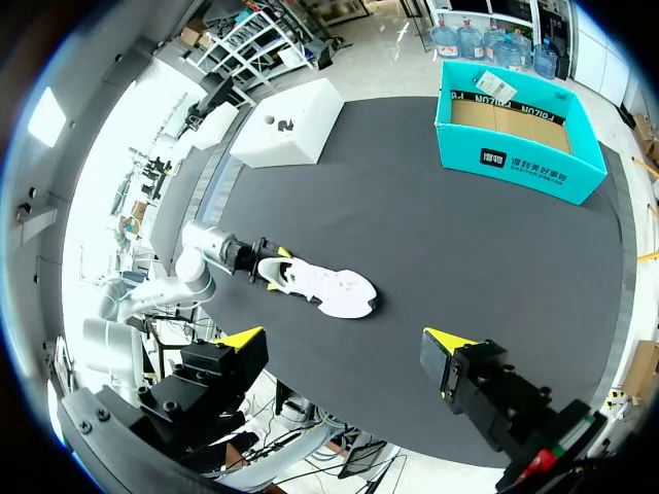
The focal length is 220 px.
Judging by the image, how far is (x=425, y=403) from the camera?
36.5cm

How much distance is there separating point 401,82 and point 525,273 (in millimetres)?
2129

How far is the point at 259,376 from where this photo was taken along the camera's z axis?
4.996 feet

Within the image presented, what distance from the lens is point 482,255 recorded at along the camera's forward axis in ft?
1.284

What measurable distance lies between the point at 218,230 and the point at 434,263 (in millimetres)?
609

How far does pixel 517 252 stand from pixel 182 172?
2.374 meters

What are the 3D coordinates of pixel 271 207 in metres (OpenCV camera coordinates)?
(-0.256, -0.160, 0.710)

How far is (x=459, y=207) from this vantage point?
17.12 inches

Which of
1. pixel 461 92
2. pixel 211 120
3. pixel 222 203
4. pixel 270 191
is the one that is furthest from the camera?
pixel 211 120

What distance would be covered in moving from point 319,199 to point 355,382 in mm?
506

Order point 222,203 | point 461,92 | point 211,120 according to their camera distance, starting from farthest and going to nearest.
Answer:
point 211,120, point 222,203, point 461,92

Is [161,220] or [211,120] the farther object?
[161,220]

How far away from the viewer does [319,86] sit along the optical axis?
0.559 m

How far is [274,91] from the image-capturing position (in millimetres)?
2745

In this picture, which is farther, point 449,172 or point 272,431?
point 272,431

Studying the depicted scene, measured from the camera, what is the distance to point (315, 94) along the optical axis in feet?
1.818

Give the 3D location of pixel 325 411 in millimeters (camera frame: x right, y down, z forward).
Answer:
(-51, 417, 459)

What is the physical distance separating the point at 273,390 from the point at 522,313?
1770 mm

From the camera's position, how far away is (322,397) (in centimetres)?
47.3

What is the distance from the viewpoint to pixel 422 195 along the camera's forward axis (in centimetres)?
48.1

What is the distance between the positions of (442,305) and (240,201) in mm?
833

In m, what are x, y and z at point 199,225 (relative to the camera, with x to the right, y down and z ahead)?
(-0.467, -0.088, 0.576)

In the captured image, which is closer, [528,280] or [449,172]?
[528,280]
